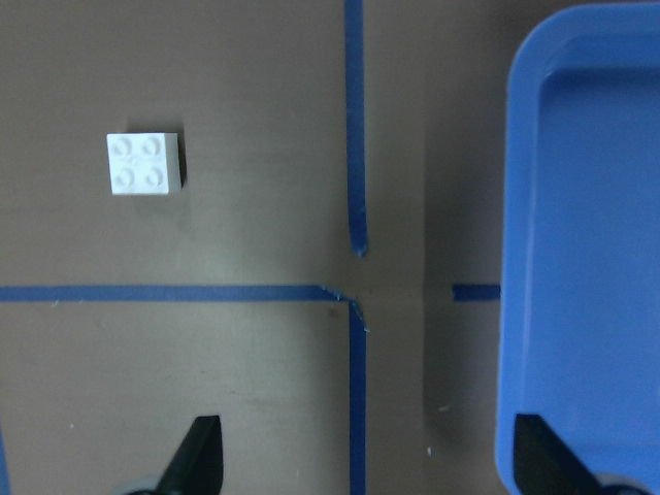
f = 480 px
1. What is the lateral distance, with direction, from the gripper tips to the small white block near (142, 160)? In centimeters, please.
Left 11.5 cm
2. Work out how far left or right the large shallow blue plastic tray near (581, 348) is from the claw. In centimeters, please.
Right 13.3 cm
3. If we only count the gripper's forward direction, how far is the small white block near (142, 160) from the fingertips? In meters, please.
Approx. 0.106 m
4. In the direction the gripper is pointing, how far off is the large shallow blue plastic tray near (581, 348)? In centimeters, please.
Approx. 12.2 cm
